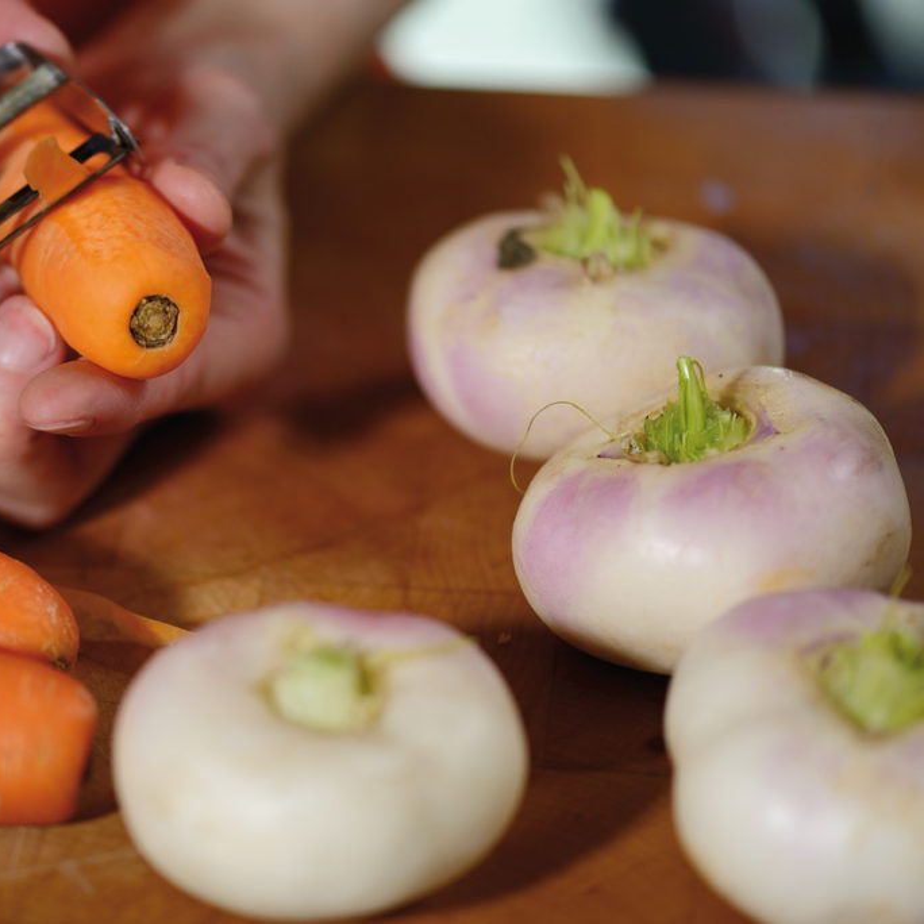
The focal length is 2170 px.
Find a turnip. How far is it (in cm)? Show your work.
Position in the image: (708, 511)
Edge pixels: (518, 574), (890, 453)
Size in the image = sqrt((890 - 518)^2 + (574 - 453)^2) = 391 px
Real size: about 7.5 cm
Distance = focal length * real size / size in the image = 2170 * 7.5 / 391 = 41.6 cm
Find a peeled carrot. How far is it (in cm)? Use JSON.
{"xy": [95, 249], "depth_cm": 44.0}
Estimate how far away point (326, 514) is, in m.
0.500
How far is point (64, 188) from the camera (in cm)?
45.3
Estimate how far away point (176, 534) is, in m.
0.499
